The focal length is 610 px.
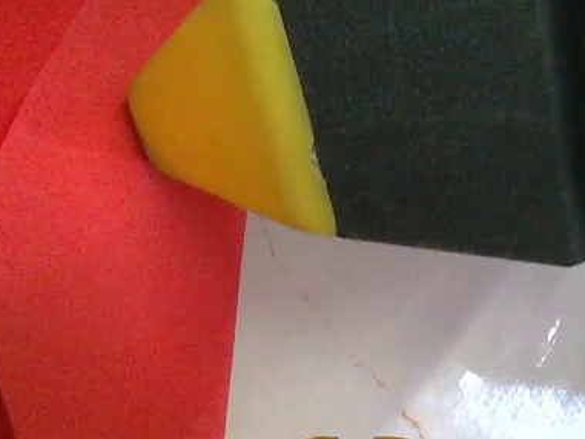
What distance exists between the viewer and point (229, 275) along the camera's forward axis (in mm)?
117

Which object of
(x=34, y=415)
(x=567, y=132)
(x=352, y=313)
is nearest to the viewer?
(x=567, y=132)

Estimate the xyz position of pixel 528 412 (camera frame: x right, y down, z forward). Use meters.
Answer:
(0.081, 0.066, 0.198)

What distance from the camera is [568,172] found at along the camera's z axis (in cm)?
6.9

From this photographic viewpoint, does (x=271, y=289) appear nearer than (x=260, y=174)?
No

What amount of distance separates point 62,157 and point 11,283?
0.067 feet

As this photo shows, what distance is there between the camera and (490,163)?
7.0 centimetres

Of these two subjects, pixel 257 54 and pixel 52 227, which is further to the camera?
pixel 52 227

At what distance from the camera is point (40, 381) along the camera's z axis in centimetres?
9.6

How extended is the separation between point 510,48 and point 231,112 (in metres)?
0.035

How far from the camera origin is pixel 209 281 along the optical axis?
0.114 meters

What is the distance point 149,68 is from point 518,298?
142mm

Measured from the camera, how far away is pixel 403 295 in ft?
0.493

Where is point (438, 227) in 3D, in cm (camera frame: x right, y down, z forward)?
(1.8, 0.1, 7.4)

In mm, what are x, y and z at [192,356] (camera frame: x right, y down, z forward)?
(-18, 25, 113)

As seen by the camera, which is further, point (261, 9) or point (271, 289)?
point (271, 289)

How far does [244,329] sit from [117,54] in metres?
0.055

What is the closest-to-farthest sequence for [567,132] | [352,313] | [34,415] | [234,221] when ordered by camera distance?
[567,132] → [34,415] → [234,221] → [352,313]

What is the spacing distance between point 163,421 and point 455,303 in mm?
90

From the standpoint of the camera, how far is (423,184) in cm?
7.2

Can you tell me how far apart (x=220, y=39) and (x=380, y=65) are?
0.020m

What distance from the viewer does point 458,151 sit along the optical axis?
0.228ft

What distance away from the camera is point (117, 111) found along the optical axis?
0.332 feet
